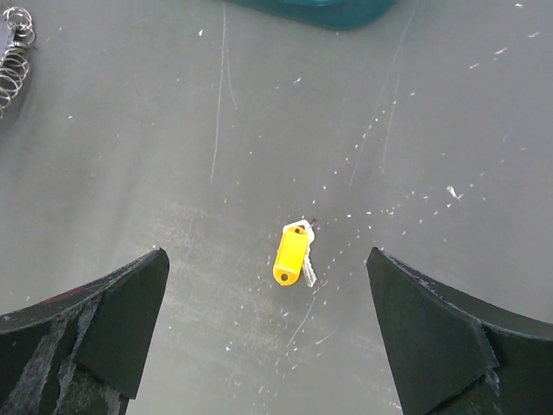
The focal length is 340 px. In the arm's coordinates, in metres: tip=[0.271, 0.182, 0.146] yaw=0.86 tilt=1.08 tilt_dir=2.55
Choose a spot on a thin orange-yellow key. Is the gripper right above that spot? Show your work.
Thin orange-yellow key: at (295, 242)
Going straight down, the gripper lands at: (304, 266)
Error right in the image ~ -0.006 m
Error up in the image ~ 0.020 m
Image right, in the arm's axes = (cos(yaw), sin(yaw)) = (cos(0.86), sin(0.86)) = (0.652, 0.758)
Image up, in the arm's axes = (-sin(yaw), cos(yaw)) = (-0.758, 0.652)
Move = error right * image right + error up * image up = -0.006 * (0.652, 0.758) + 0.020 * (-0.758, 0.652) = (-0.019, 0.008) m
Goal = tip + move = (0.271, 0.182) + (-0.019, 0.008) = (0.252, 0.190) m
Distance to move = sqrt((-0.019)**2 + 0.008**2) = 0.021 m
Lined up (within 0.02 m)? 0.021 >= 0.02, so no
